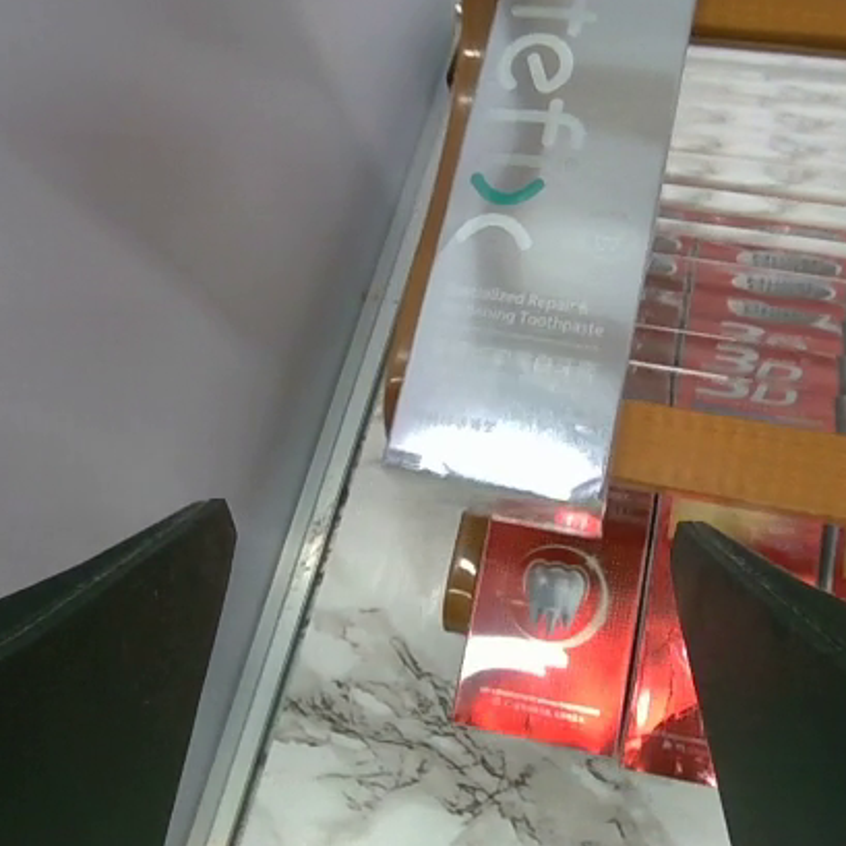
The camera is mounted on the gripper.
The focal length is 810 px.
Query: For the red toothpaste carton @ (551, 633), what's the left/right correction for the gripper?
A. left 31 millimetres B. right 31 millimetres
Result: B
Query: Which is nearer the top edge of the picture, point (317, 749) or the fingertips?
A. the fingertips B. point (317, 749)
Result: A
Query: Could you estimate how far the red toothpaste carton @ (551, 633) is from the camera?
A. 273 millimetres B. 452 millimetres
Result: A
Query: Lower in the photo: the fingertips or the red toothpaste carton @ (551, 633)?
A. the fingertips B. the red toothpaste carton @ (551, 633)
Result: B
